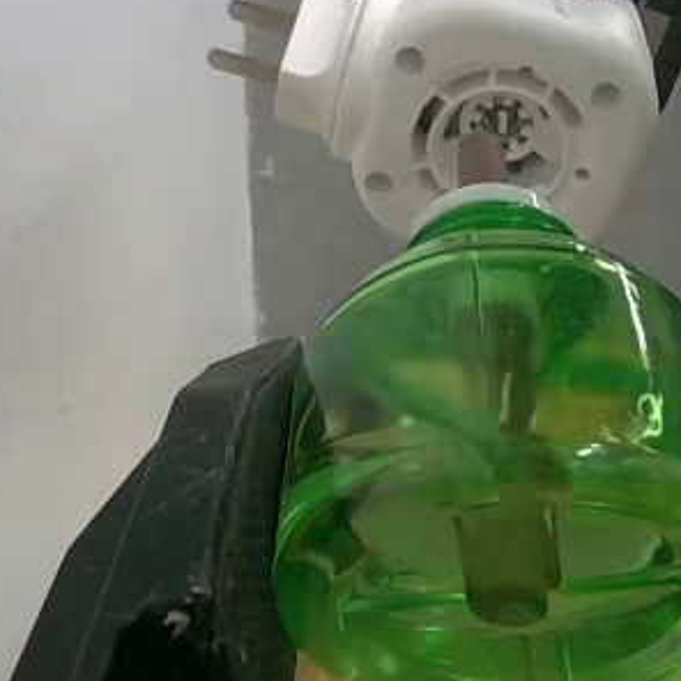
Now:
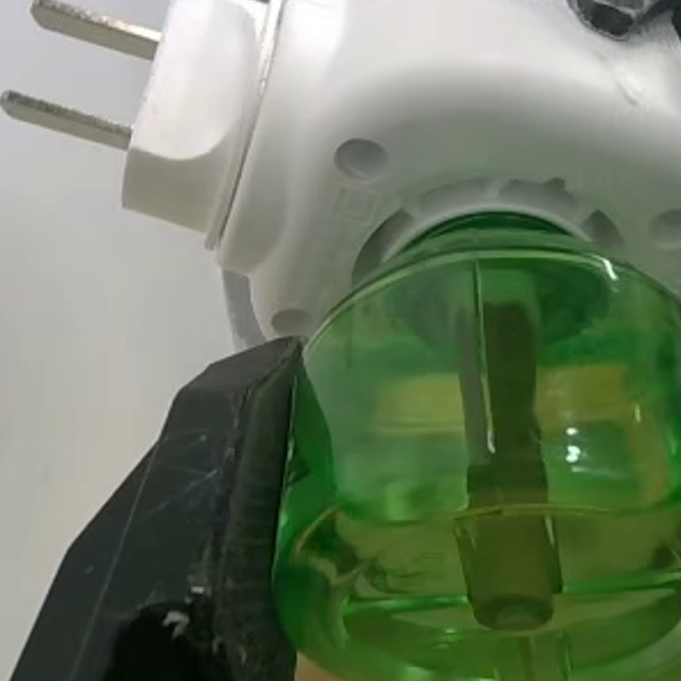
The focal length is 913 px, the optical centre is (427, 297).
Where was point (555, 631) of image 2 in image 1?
on the gripper
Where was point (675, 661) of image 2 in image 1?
on the gripper
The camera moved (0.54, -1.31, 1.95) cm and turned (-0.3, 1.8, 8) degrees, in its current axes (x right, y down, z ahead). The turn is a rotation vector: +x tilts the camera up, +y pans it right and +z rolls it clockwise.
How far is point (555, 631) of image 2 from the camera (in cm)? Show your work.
In image 1: it moves with the camera, so can't triangulate
Depth by eye ~ 8.8 cm
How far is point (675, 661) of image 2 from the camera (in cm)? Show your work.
In image 1: it moves with the camera, so can't triangulate
Depth by eye ~ 8.8 cm
